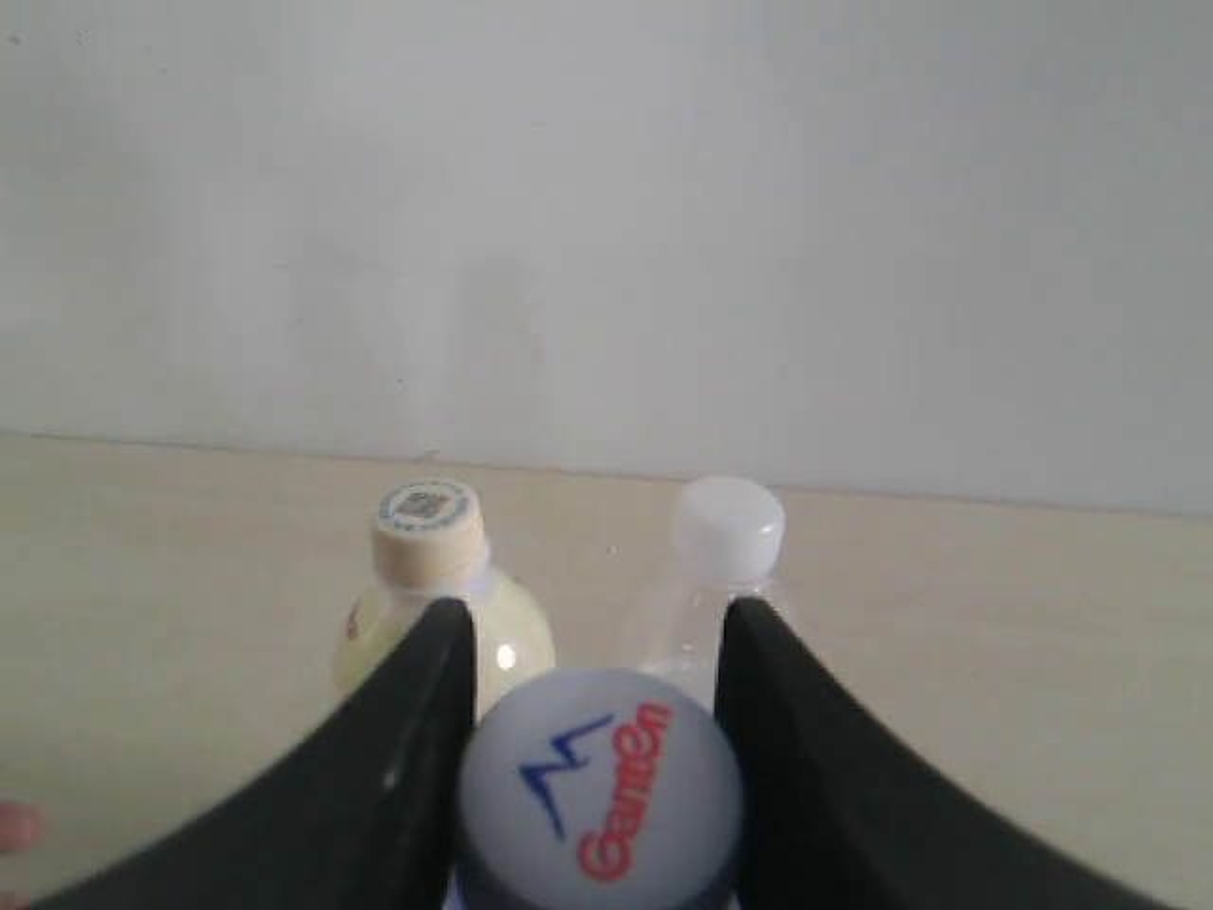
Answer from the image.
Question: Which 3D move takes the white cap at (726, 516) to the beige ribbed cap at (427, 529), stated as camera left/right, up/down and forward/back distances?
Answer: left 0.080 m / down 0.001 m / back 0.022 m

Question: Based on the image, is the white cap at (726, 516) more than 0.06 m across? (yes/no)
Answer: no

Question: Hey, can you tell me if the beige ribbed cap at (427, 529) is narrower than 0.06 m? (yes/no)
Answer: yes

